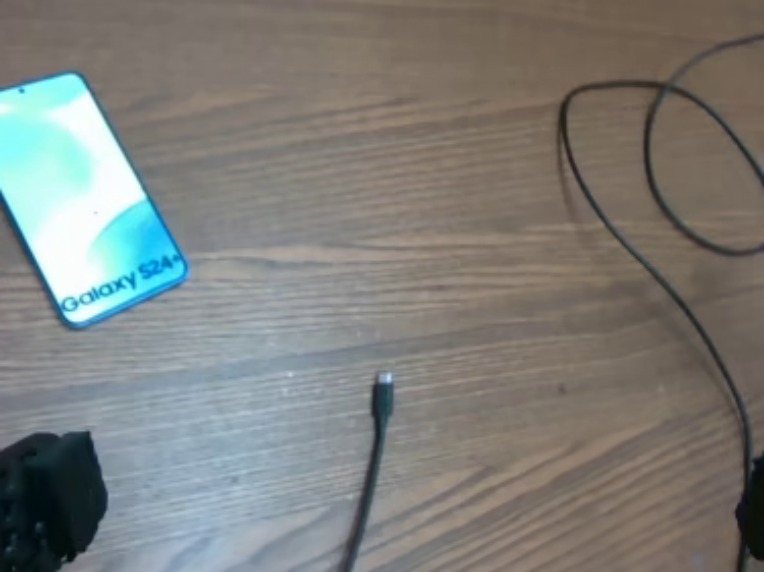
I need the width of the phone.
~2.9 inches
